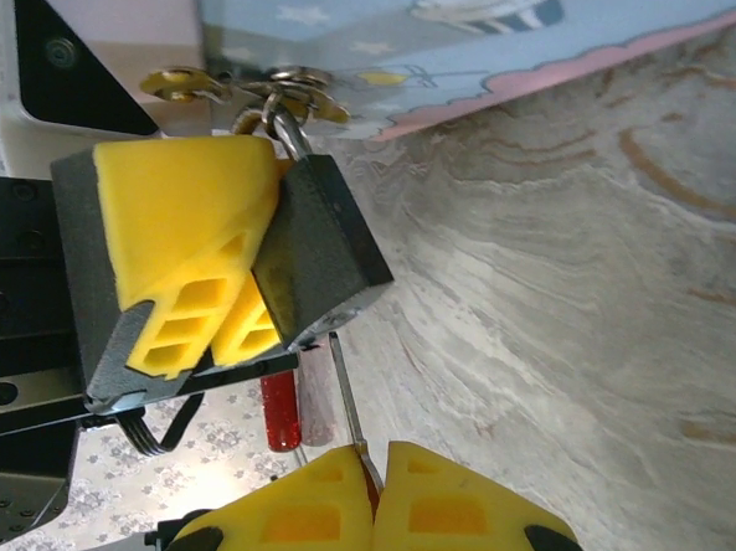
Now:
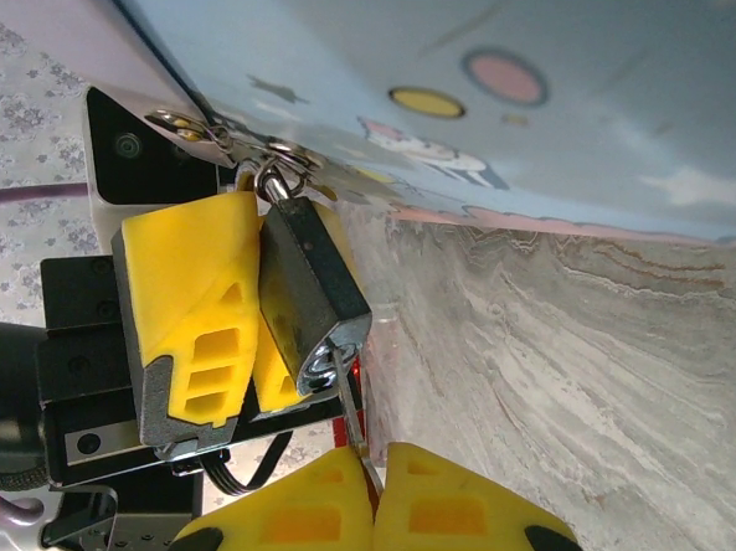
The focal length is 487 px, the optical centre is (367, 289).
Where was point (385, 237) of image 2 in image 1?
hidden
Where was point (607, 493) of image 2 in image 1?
[496, 421]
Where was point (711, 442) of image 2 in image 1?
[586, 337]
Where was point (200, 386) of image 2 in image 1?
moved
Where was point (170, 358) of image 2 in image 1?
moved
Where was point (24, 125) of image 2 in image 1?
out of view
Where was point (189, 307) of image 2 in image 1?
moved
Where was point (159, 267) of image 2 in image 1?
moved
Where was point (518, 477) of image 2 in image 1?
[420, 424]
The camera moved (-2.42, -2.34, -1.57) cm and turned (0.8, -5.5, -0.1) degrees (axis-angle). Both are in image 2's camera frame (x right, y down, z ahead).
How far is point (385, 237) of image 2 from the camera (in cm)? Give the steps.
Same point in image 1: hidden, so can't triangulate
Estimated depth ≈ 40.7 cm
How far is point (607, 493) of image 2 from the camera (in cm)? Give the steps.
Same point in image 1: (496, 421)
Lens distortion: small
Without the rotation = (496, 421) rotated by (-0.8, 5.5, 0.1) degrees = (548, 433)
Parallax in y = 433 − 493 = -60 px
Pixels from centre = 433 − 289 = 144 px
Depth = (focal length × move down − pixels from centre × move ahead) / parallax = (487 × (-2.34) − 144 × (-1.57)) / (-60) = (-1139.58 − (-226.08)) / (-60) = -913.5 / (-60) = 15.2 cm
